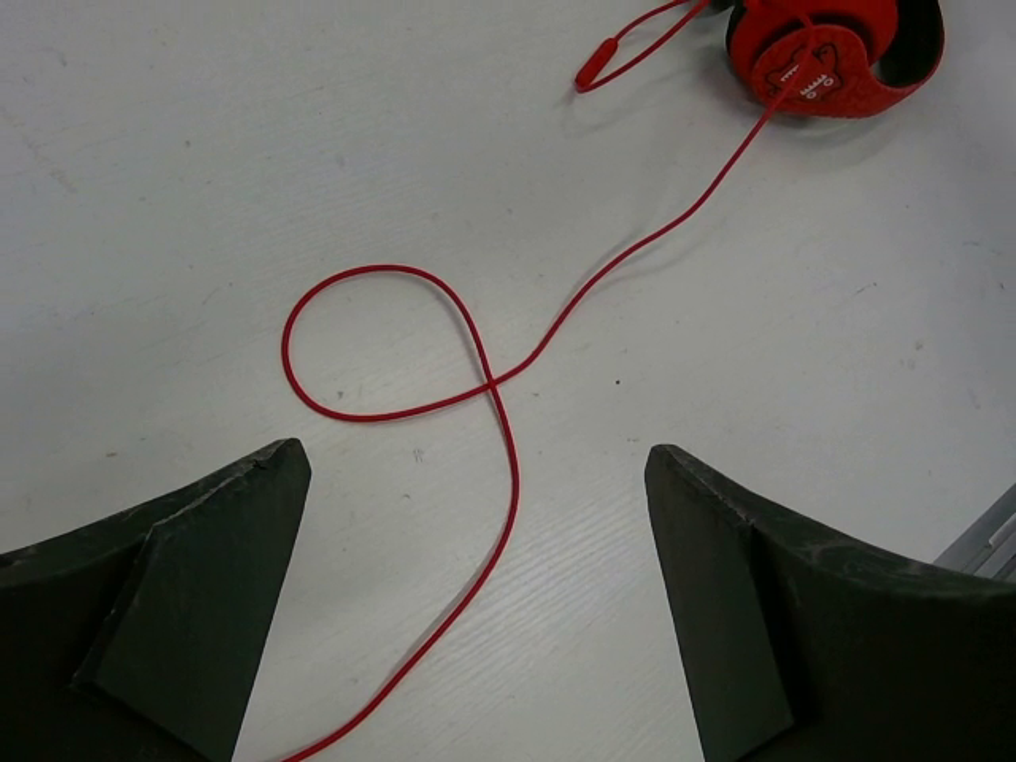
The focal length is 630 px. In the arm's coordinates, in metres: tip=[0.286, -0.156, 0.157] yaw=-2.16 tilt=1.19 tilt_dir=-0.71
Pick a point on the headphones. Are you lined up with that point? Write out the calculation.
Headphones: at (877, 48)
Going straight down, the gripper lands at: (392, 509)
Offset right in the picture: about 0.247 m
Offset up in the picture: about 0.255 m
Picture right, in the arm's axes = (cos(yaw), sin(yaw)) = (cos(-2.16), sin(-2.16)) = (-0.556, -0.831)
Picture up, in the arm's axes = (-sin(yaw), cos(yaw)) = (0.831, -0.556)
Move = offset right * picture right + offset up * picture up = 0.247 * (-0.556, -0.831) + 0.255 * (0.831, -0.556) = (0.075, -0.347) m
New position = tip + move = (0.286, -0.156) + (0.075, -0.347) = (0.361, -0.503) m
Length of the move = sqrt(0.075^2 + (-0.347)^2) = 0.355 m
Lined up (within 0.02 m)? 0.355 >= 0.02, so no
